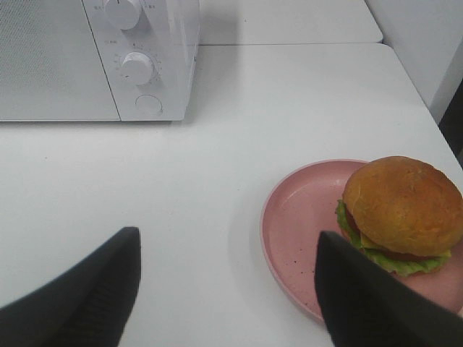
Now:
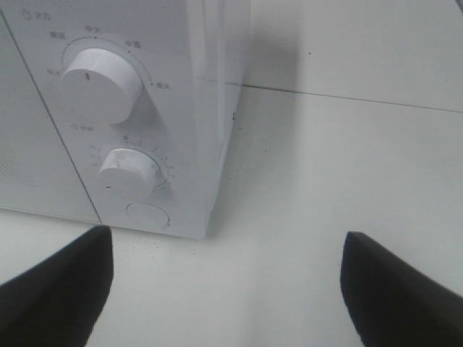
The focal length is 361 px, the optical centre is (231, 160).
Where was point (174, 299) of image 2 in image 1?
[171, 151]
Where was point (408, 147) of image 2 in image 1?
[311, 66]
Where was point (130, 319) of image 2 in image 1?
[147, 162]
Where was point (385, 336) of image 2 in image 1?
on the gripper
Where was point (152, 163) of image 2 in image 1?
[149, 59]
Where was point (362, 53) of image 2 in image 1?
[282, 17]
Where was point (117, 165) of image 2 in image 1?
[131, 59]
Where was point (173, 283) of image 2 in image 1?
[170, 145]
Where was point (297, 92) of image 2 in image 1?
[238, 44]
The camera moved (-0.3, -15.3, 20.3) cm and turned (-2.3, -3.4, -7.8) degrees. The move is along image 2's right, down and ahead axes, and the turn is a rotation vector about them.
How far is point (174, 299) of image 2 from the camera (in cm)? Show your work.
In image 1: (171, 151)
Lens distortion: small
With the camera's turn undone = (171, 151) rotated by (2.3, 3.4, 7.8) degrees = (195, 130)
Shift in y = 130 − 299 = -169 px
Pixels from centre = 130 − 160 = -30 px
Depth = (focal length × move down − pixels from centre × move ahead) / shift = (361 × (-15.3) − (-30) × 20.3) / (-169) = (-5523.3 − (-609)) / (-169) = -4914.3 / (-169) = 29.1 cm
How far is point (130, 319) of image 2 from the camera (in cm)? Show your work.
In image 1: (147, 162)
Lens distortion: small
With the camera's turn undone = (147, 162) rotated by (2.3, 3.4, 7.8) degrees = (171, 138)
Shift in y = 138 − 319 = -181 px
Pixels from centre = 138 − 160 = -22 px
Depth = (focal length × move down − pixels from centre × move ahead) / shift = (361 × (-15.3) − (-22) × 20.3) / (-181) = (-5523.3 − (-446.6)) / (-181) = -5076.7 / (-181) = 28.0 cm
